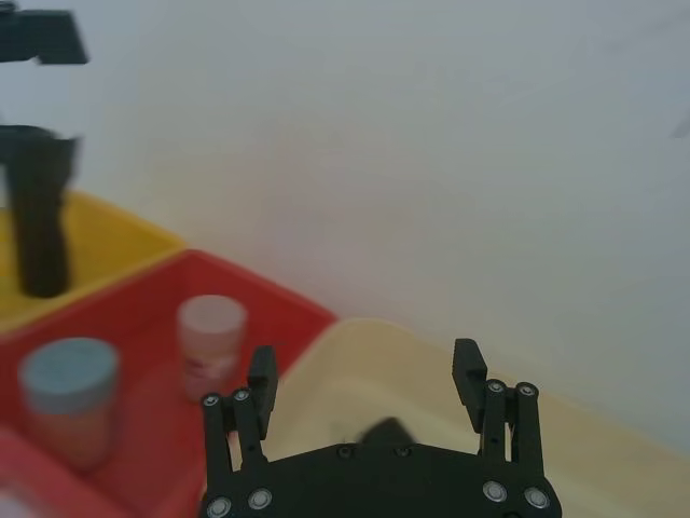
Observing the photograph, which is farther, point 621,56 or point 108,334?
point 108,334

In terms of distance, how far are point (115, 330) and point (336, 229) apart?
226 millimetres

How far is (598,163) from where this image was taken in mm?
318

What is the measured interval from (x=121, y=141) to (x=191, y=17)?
16.6cm

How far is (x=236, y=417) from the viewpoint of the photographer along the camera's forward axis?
14.0 centimetres

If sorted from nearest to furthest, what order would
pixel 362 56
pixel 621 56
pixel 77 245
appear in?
pixel 621 56 → pixel 362 56 → pixel 77 245

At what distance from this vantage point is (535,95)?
312mm

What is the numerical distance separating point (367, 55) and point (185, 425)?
33.0 centimetres

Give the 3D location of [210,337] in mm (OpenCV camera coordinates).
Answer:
(-103, 59, 318)

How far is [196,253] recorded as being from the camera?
1.406 ft

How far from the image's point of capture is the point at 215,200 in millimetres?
460

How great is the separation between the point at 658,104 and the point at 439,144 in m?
0.152

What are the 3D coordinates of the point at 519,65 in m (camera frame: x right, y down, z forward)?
(0.126, -0.141, 0.307)

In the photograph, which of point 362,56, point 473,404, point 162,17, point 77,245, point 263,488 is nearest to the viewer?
point 263,488

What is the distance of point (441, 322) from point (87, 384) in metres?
0.306

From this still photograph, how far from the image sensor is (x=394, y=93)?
350 millimetres

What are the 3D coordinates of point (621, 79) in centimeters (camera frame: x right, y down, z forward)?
(18.9, -12.4, 28.8)

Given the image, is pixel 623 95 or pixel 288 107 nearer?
pixel 623 95

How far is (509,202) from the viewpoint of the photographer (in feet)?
1.167

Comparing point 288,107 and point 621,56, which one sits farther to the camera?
point 288,107

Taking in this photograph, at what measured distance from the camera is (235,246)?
47.4 cm

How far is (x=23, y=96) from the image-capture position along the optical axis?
1.608 ft

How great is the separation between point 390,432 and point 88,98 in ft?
1.553
